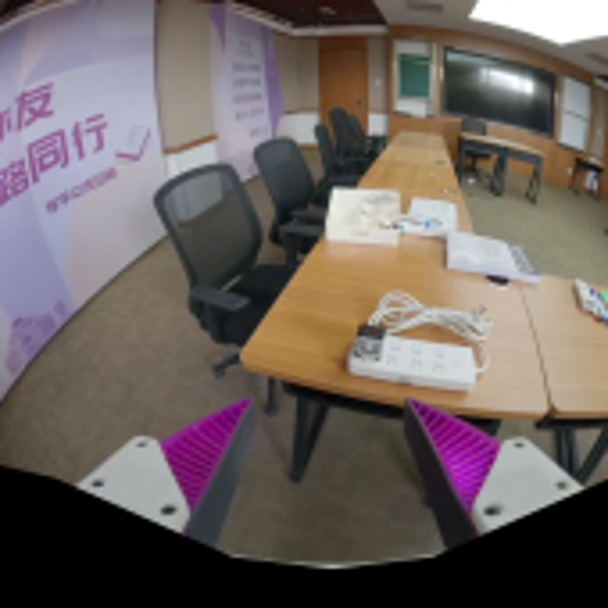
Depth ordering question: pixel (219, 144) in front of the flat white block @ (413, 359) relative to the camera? no
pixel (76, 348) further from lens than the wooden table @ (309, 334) yes
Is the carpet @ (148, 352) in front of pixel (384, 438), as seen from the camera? no
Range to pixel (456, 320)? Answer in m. approximately 0.566 meters
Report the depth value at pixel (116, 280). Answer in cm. approximately 223.1 centimeters
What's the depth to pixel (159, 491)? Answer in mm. approximately 72 millimeters
